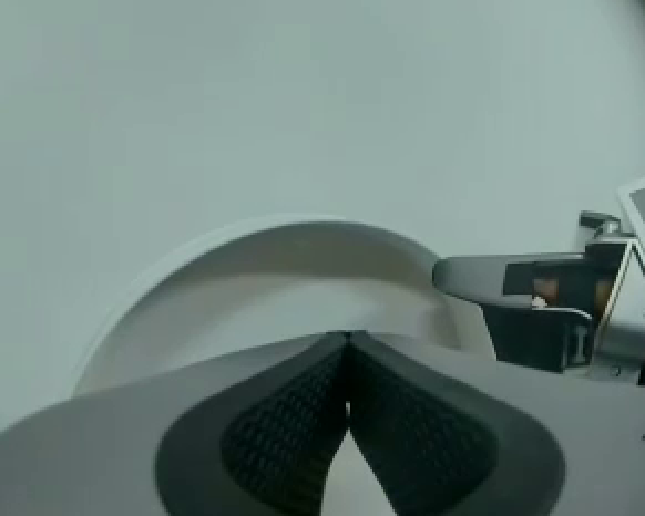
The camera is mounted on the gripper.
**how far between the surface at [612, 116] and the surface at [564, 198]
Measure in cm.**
55.4 centimeters.

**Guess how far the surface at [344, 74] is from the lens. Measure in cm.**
50.1 centimeters.

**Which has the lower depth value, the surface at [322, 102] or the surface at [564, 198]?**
The surface at [322, 102].

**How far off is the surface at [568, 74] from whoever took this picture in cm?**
79.4 centimeters.

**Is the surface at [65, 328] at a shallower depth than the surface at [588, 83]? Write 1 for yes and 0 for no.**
1

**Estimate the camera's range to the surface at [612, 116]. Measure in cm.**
97.9 centimeters.

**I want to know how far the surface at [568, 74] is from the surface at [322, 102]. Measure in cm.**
88.9 centimeters.

